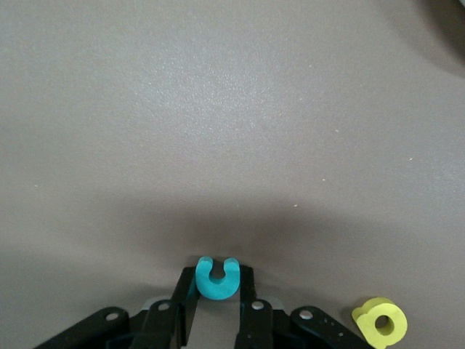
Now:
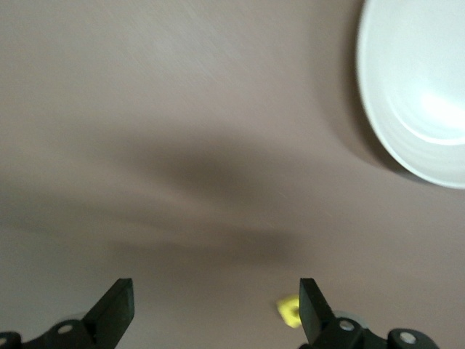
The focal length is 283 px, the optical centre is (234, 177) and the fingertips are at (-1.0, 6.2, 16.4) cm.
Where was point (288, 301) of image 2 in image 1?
[371, 309]
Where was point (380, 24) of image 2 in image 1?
out of view
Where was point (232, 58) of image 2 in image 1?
out of view
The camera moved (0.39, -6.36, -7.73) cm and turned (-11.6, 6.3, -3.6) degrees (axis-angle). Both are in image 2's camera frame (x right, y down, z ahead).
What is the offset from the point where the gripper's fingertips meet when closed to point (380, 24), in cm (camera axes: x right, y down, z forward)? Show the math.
Same point in image 1: out of view, so can't triangulate
Depth by eye ≈ 18.3 cm
Right of the camera ≈ 9.5 cm
Down from the camera ≈ -10.1 cm
Offset = (right, down, depth) − fingertips = (9.5, -10.1, 18.3) − (-1.0, 6.2, 16.4) = (10.5, -16.3, 1.9) cm
Between the fingers? no
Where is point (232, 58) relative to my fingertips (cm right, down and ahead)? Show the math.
Same point in image 1: out of view, so can't triangulate
Depth by eye ≈ 19.3 cm
Right of the camera = (x − centre x) × depth ÷ focal length = (232 − 234) × 19.3 ÷ 283 = -0.1 cm
Down from the camera = (y − centre y) × depth ÷ focal length = (58 − 177) × 19.3 ÷ 283 = -8.1 cm
Offset = (right, down, depth) − fingertips = (-0.1, -8.1, 19.3) − (-1.0, 6.2, 16.4) = (0.9, -14.3, 2.9) cm
Between the fingers? no
